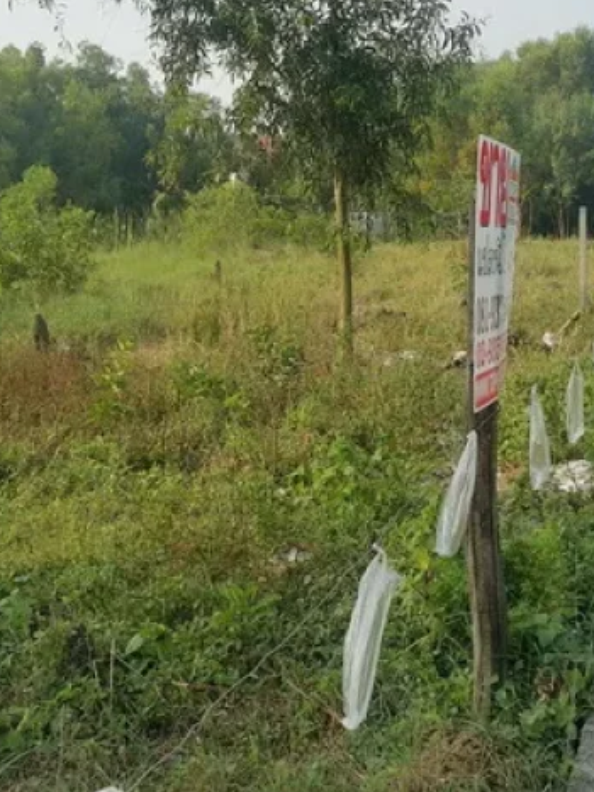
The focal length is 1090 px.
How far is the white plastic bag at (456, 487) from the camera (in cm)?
308.4
